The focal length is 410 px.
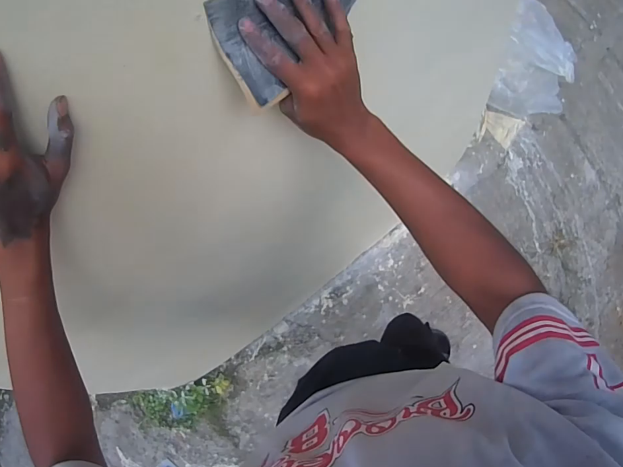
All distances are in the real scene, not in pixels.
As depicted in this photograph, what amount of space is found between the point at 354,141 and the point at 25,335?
0.365m

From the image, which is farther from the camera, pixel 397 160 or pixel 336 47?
pixel 397 160

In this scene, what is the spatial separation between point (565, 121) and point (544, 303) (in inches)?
54.57

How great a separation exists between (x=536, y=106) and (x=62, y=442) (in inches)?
59.93

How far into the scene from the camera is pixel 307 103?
0.358m

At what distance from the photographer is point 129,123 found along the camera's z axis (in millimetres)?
316

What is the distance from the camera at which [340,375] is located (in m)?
0.571

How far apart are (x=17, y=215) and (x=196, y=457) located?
1683 mm

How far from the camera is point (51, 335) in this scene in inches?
12.56

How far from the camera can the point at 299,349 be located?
1500mm

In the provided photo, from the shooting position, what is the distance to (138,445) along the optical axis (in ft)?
5.379

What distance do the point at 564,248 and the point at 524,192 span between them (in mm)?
278

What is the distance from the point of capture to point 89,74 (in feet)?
0.824

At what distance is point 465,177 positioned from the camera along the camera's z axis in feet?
4.313

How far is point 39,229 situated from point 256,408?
1431 mm

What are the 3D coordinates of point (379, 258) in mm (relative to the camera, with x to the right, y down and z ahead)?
(236, 89, 1400)

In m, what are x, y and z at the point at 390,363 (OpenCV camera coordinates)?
(0.121, 0.200, 0.592)

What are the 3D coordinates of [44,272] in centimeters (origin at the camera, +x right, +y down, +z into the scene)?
(-23.7, 4.2, 30.9)

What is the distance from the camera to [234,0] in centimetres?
28.4
